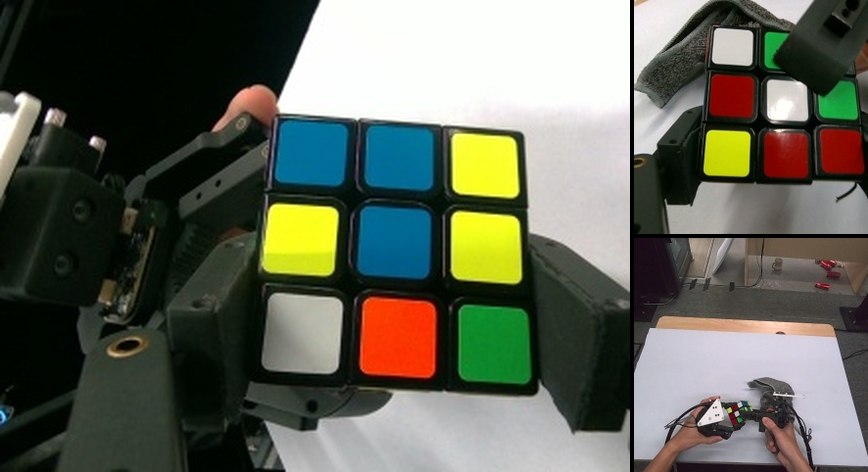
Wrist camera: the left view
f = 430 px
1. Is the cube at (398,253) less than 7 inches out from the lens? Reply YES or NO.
YES
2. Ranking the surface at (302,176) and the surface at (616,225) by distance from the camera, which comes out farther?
the surface at (616,225)
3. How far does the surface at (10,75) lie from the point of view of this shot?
36.5 inches
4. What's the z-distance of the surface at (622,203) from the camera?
4.6 inches
